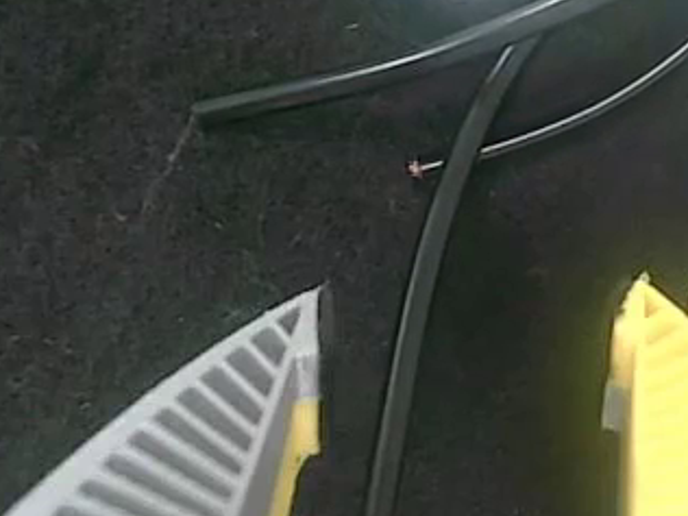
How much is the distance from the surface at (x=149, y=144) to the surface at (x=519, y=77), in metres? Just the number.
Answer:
0.062
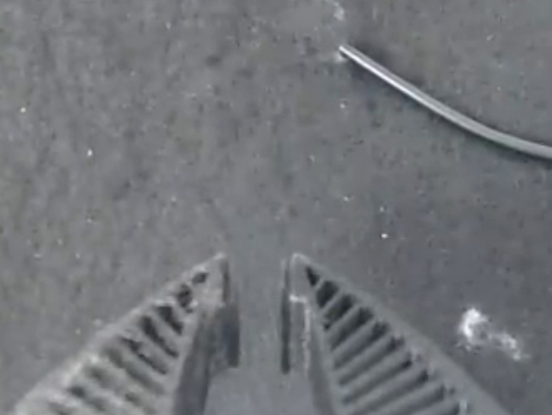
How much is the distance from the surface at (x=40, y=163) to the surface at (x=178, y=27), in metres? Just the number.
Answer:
0.042
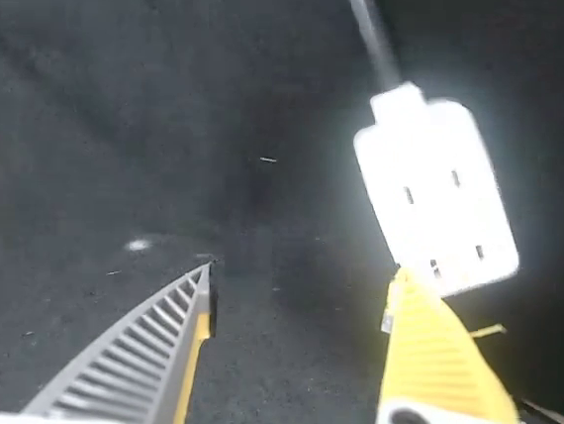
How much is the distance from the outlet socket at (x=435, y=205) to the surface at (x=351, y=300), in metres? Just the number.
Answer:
0.042
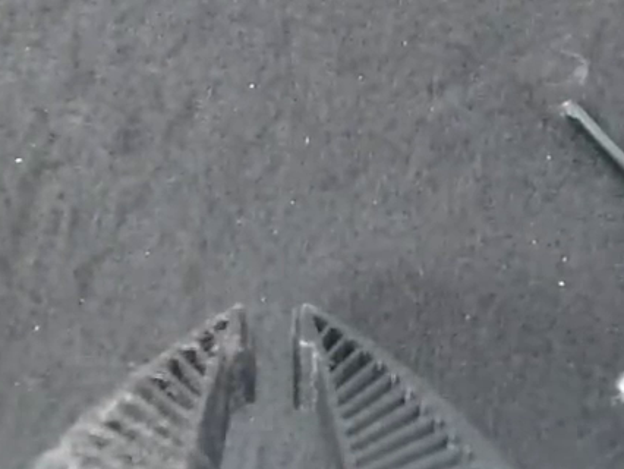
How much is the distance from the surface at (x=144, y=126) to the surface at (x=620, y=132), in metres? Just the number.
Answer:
0.111
